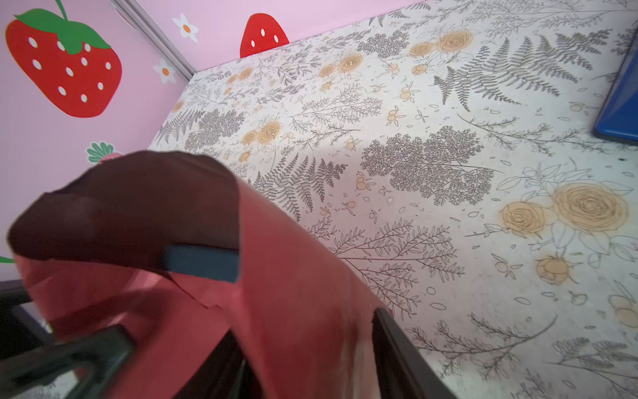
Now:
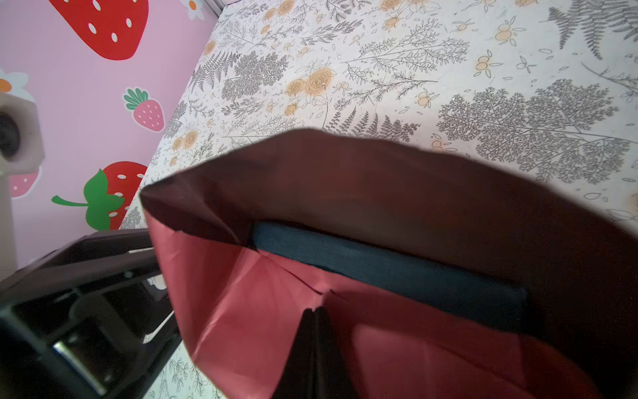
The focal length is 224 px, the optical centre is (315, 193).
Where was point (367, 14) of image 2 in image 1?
[308, 79]
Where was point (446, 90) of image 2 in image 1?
[367, 137]
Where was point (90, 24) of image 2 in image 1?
[60, 87]
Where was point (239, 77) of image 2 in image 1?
[202, 130]
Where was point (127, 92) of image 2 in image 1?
[91, 146]
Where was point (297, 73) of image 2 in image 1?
[251, 126]
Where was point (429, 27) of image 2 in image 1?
[354, 89]
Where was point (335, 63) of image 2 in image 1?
[283, 117]
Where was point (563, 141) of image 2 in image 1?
[450, 172]
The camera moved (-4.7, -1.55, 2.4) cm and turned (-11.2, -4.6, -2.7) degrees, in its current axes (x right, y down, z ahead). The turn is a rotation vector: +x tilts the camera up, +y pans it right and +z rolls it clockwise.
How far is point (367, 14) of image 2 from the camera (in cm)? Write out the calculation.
Same point in image 1: (308, 79)
Lens distortion: small, but non-square pixels can throw off triangulation
Depth ≈ 33.0 cm
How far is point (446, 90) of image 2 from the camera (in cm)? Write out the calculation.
Same point in image 1: (367, 137)
Lens distortion: small, but non-square pixels can throw off triangulation
Depth ≈ 23.9 cm
